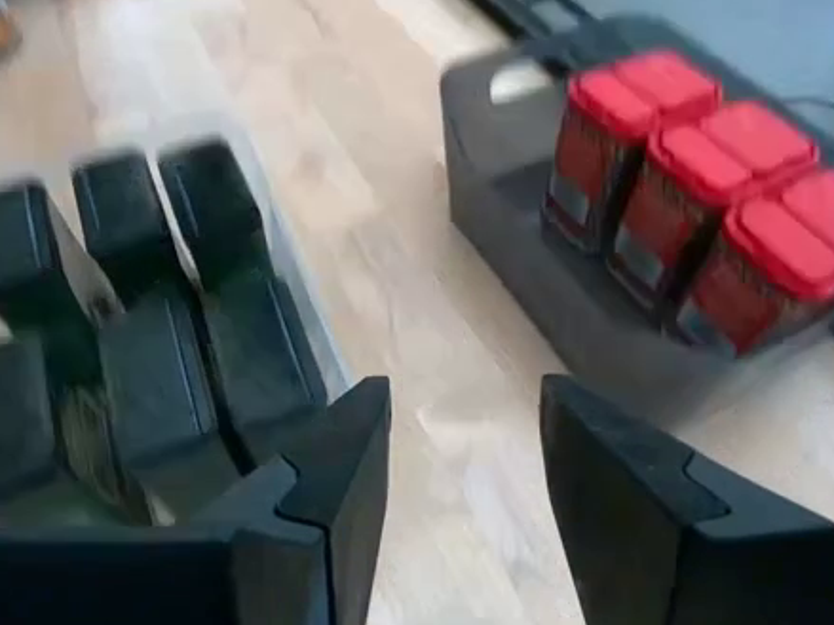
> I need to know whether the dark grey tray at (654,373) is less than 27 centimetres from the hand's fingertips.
Yes
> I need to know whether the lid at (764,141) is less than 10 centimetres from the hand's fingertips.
No
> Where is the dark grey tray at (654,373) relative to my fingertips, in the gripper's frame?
Right by 8.2 centimetres; down by 5.2 centimetres; forward by 10.7 centimetres
